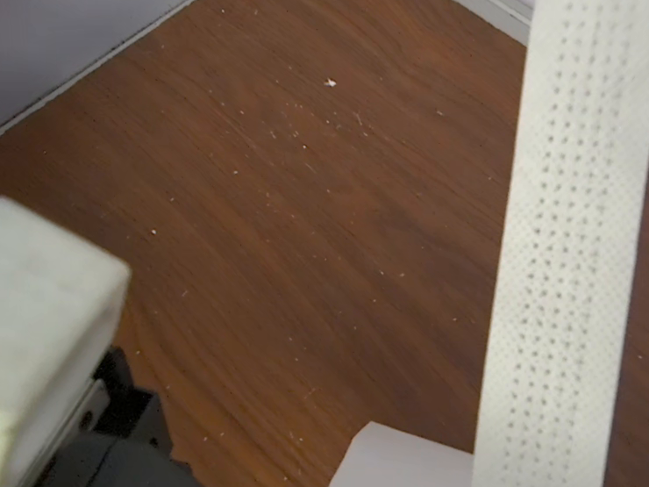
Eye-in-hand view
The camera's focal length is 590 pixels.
Query: Where along the depth axis is pixel <166, 183>, counting from the camera?
a) 14.7 cm
b) 26.7 cm
c) 48.6 cm
Result: c
Query: From the camera's point of view, how much farther is pixel <280, 55> than pixel <44, 229>?
a) 45.0 cm
b) 26.1 cm
Result: a
Query: Pixel <203, 95>: less than 22 cm from camera?
a) No
b) Yes
Result: a
Query: Of the two, pixel <277, 11> and pixel <395, 133>, which one is farther back?
a) pixel <395, 133>
b) pixel <277, 11>
Result: b
Query: quick q: pixel <335, 39> under 100 cm from the cam?
a) No
b) Yes
Result: b
Query: How far is pixel <203, 95> to pixel <395, 133>?
a) 16.9 cm
b) 46.1 cm
c) 27.9 cm
d) 76.1 cm
Result: a
Query: Any idea how far pixel <277, 11> is from pixel <166, 183>?
a) 19.6 cm
b) 12.5 cm
c) 8.0 cm
Result: a
Query: Straight-line distance, pixel <44, 229> to pixel <280, 55>?
a) 47.5 cm
b) 23.1 cm
Result: a
